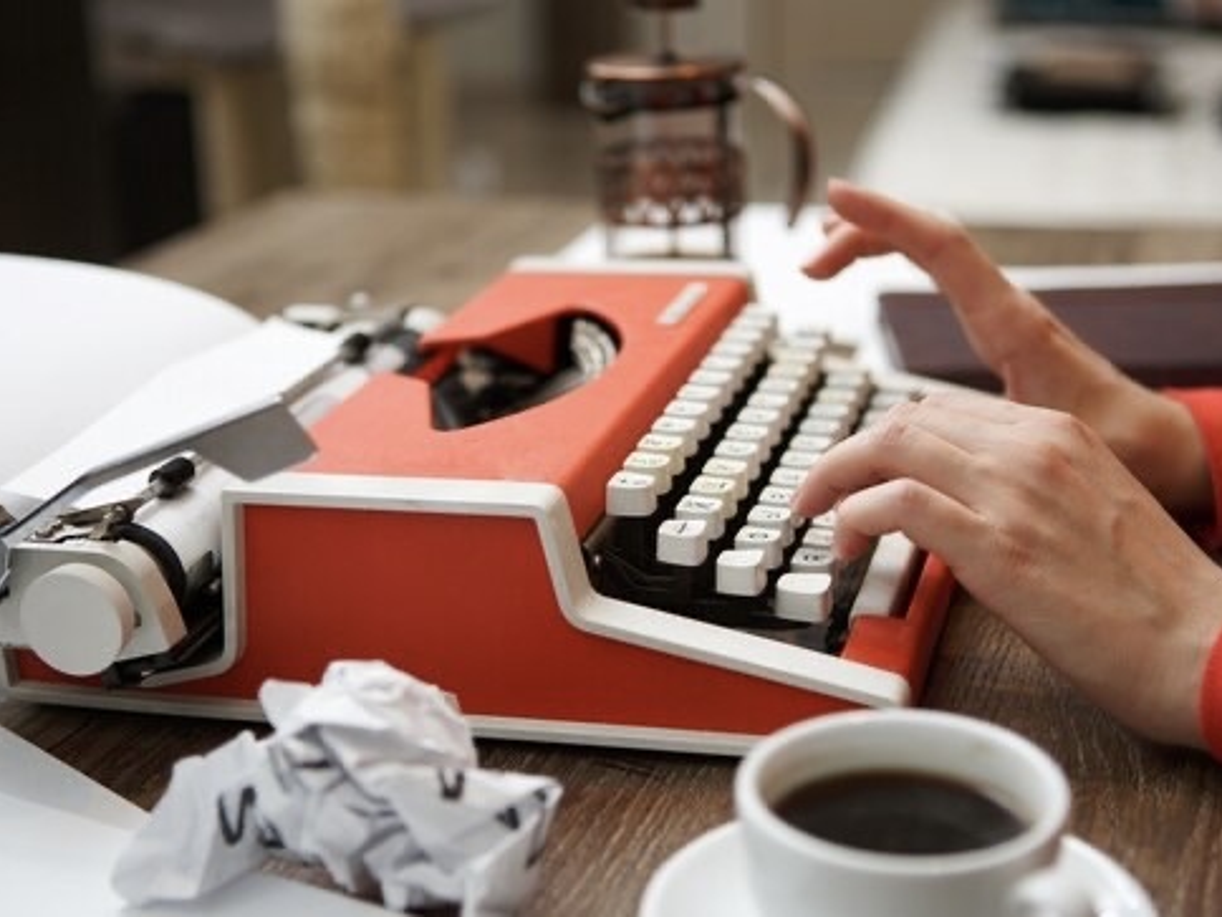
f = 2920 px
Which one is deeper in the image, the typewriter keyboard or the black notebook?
black notebook

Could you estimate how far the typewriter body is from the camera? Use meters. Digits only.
0.948

